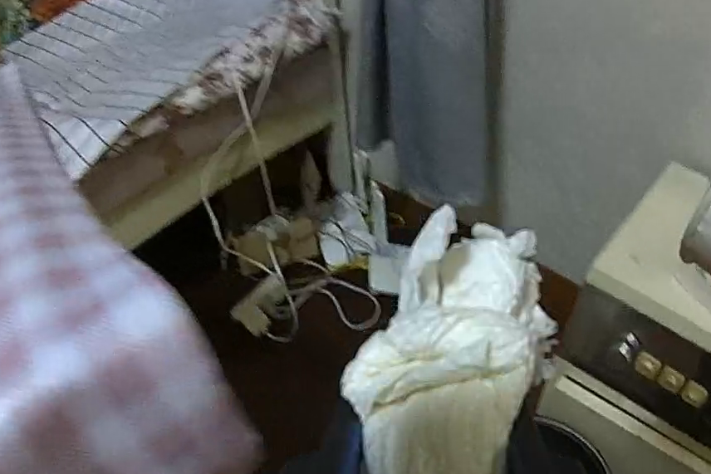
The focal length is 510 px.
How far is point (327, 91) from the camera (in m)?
1.081
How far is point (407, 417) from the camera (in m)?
0.106
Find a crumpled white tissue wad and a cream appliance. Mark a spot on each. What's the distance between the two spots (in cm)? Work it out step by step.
Crumpled white tissue wad: pixel (445, 386), depth ~ 11.0 cm
Cream appliance: pixel (694, 386), depth ~ 51.7 cm
Offset in the image plane ~ 31.4 cm
Depth offset = 51.7 - 11.0 = 40.7 cm
Distance = sqrt(offset in the image plane**2 + depth offset**2) = sqrt(31.4**2 + 40.7**2) = 51.4 cm
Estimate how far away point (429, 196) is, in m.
0.866
